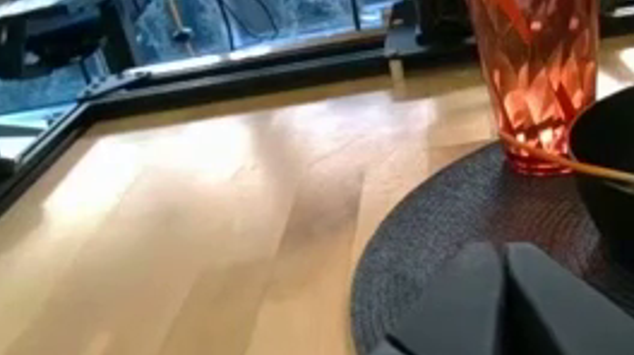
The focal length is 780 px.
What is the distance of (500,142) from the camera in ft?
1.74

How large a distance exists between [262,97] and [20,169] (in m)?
0.23

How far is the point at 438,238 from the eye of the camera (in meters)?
0.47

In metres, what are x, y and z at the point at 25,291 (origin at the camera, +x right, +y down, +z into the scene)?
(-0.187, 0.074, 0.544)

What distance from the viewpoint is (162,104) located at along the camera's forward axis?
2.785 feet

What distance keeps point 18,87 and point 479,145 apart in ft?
9.95

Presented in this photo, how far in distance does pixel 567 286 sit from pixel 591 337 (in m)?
0.01

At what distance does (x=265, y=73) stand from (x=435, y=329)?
0.75 meters

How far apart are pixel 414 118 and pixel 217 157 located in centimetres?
17.3

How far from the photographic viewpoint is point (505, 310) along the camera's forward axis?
8.3 cm

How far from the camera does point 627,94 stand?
448 millimetres

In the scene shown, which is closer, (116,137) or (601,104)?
(601,104)

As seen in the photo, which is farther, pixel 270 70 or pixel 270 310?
pixel 270 70

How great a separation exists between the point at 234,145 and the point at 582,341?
0.64 metres

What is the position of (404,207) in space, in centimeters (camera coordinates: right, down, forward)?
(5.9, 2.0, 51.3)

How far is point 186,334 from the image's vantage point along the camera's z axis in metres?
0.44

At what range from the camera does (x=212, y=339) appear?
431mm

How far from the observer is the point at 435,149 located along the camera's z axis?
59.3cm

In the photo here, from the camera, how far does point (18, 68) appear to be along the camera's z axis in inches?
100.08

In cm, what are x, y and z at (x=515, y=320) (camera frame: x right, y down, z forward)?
(2.2, 1.6, 8.6)
